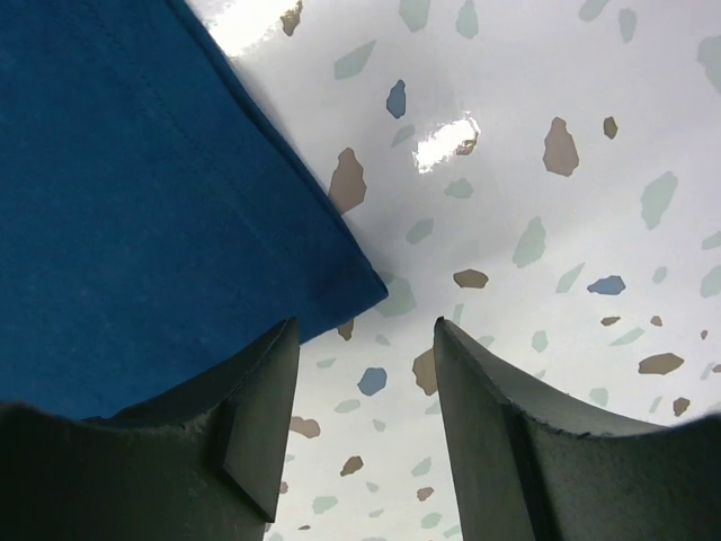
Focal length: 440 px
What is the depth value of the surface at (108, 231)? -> Approximately 0.149 meters.
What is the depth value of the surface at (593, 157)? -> Approximately 0.154 meters.
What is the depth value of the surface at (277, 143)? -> Approximately 0.142 meters.
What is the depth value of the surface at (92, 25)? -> Approximately 0.122 meters.
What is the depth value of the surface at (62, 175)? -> Approximately 0.139 meters.
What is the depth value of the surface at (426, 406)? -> Approximately 0.201 meters.
